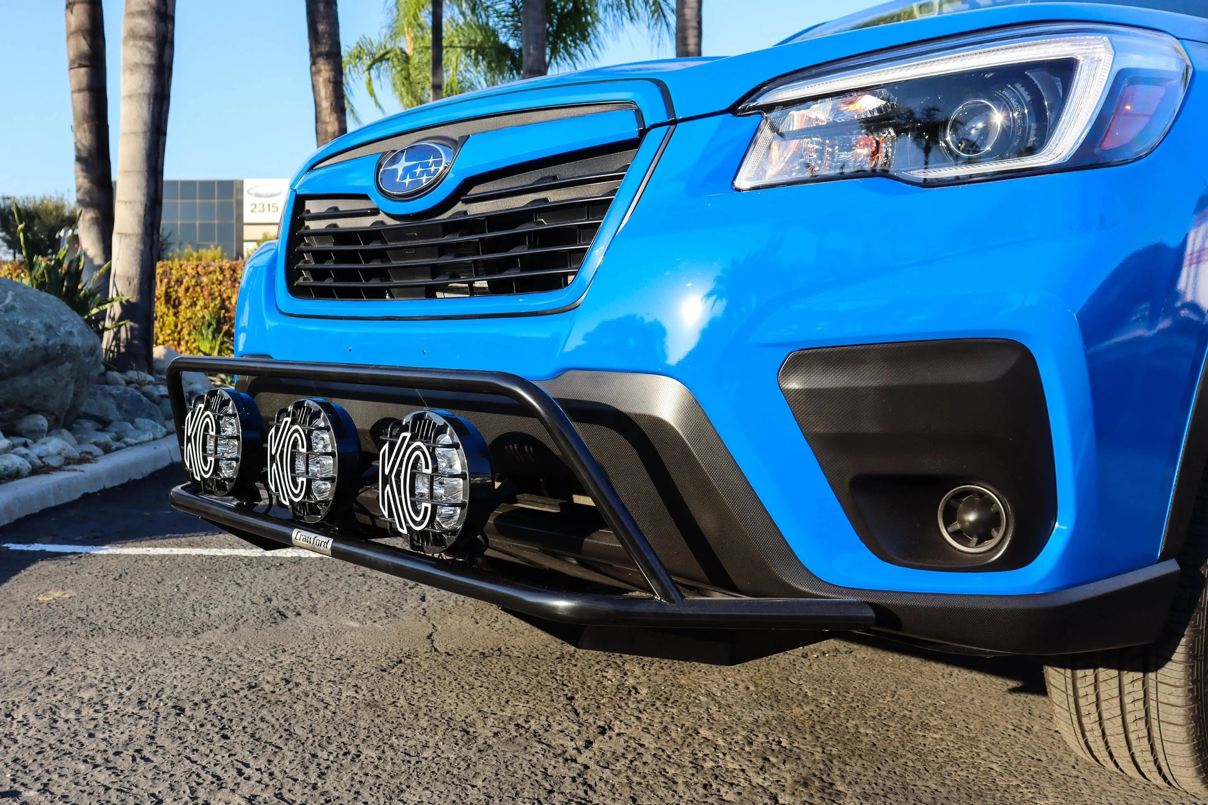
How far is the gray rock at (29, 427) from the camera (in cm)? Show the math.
Endpoints: (14, 426), (48, 426)
Physical size ≈ 20.5 cm
Size in the image = 48 - 14 = 34 px
Focal length ≈ 1040 px
Distance from the camera = focal length × physical size / size in the image = 1040 × 20.5 / 34 = 627.1 cm
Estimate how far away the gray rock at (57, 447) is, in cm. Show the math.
Endpoints: (29, 448), (79, 453)
Physical size ≈ 29.8 cm
Size in the image = √((79 - 29)² + (453 - 448)²) = 50 px
Distance from the camera = focal length × physical size / size in the image = 1040 × 29.8 / 50 = 619.8 cm
